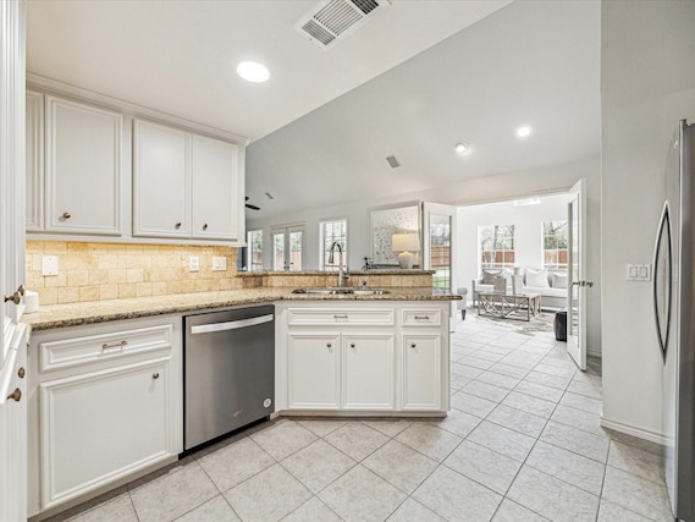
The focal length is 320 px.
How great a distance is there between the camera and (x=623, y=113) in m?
2.19

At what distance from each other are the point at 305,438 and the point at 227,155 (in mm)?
2173

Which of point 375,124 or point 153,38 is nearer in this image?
point 153,38

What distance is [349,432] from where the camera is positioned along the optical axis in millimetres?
2193

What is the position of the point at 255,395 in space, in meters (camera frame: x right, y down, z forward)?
(-0.62, 0.90, 2.14)

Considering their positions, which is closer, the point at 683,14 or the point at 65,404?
the point at 65,404

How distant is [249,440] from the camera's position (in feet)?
6.77

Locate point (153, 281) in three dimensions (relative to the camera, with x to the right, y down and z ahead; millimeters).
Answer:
(-1427, 153, 2315)

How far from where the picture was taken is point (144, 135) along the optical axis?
213 centimetres

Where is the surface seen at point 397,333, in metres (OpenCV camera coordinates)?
(0.35, 0.51, 2.27)

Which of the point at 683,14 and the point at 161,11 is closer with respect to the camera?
the point at 161,11

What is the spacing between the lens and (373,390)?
2301 mm

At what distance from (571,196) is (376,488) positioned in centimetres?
395

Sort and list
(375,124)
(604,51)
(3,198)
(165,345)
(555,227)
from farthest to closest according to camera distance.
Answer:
(555,227)
(375,124)
(604,51)
(165,345)
(3,198)

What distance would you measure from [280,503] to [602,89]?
3.19 meters

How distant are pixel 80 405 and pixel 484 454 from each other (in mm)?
2194

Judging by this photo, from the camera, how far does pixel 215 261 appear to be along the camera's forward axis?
265 centimetres

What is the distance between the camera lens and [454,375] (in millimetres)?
3287

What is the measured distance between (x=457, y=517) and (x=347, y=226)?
5821 millimetres

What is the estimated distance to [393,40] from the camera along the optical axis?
167 centimetres

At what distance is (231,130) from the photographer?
2.53 meters

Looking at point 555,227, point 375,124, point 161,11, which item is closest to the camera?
point 161,11

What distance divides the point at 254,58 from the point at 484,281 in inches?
272
